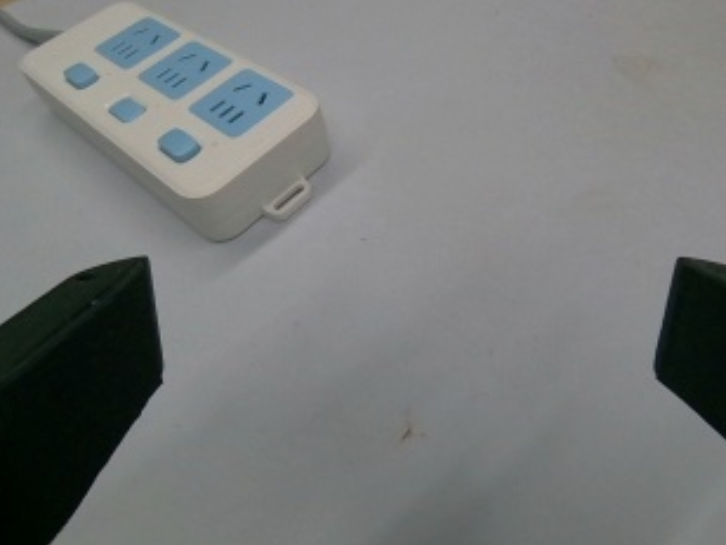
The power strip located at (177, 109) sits 8.5 in from the camera.
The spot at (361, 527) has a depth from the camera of 5.7 in.
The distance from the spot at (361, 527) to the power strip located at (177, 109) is 7.0 in.
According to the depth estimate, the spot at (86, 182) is 9.6 in from the camera.
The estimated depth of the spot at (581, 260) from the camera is 7.2 in.
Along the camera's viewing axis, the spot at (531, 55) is 9.8 in out.
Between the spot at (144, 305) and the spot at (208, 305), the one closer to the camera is the spot at (144, 305).
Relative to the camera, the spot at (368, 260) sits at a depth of 7.7 in.
